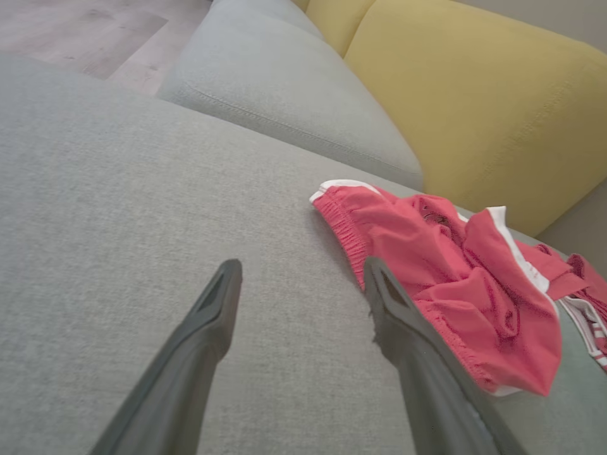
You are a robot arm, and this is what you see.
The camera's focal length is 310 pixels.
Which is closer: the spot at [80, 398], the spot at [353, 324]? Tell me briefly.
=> It's the spot at [80, 398].
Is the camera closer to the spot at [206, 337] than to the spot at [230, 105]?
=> Yes
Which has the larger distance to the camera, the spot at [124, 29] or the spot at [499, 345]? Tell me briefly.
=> The spot at [124, 29] is the more distant one.
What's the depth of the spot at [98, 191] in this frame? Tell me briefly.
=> Depth: 8 inches.
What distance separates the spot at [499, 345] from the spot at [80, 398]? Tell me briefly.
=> approx 10 inches
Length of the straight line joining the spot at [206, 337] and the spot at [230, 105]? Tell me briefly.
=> The distance is about 20 inches.
